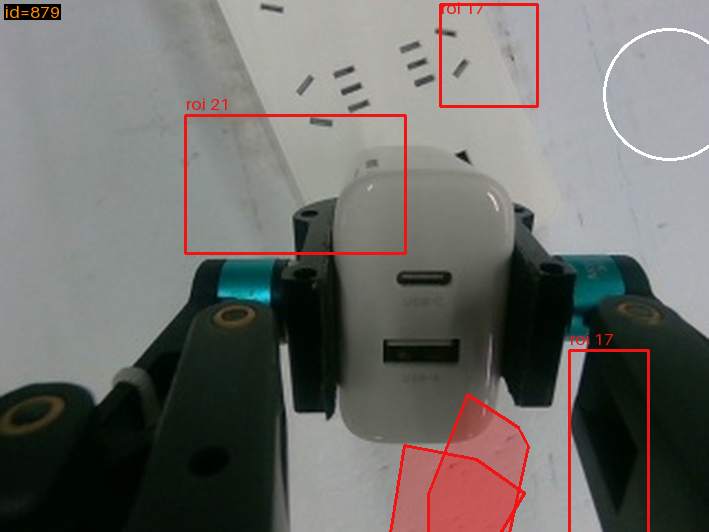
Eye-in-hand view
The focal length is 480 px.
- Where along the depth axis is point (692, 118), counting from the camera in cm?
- The distance from the camera to point (692, 118) is 21.2 cm.
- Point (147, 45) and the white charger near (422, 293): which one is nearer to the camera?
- Looking at point (147, 45) and the white charger near (422, 293), what sits nearer the lens is the white charger near (422, 293).
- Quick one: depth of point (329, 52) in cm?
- The depth of point (329, 52) is 16.5 cm.
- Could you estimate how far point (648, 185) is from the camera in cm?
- The z-distance from the camera to point (648, 185) is 20.9 cm.
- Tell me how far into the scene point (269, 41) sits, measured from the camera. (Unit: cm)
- The range from the camera to point (269, 41) is 16.3 cm.
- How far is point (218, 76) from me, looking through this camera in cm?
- Seen from the camera, point (218, 76) lies at a depth of 19.0 cm.
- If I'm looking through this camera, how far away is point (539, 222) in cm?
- Looking through the camera, point (539, 222) is about 17.1 cm away.
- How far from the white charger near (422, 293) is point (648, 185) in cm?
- The segment joining point (648, 185) and the white charger near (422, 293) has a length of 17.1 cm.
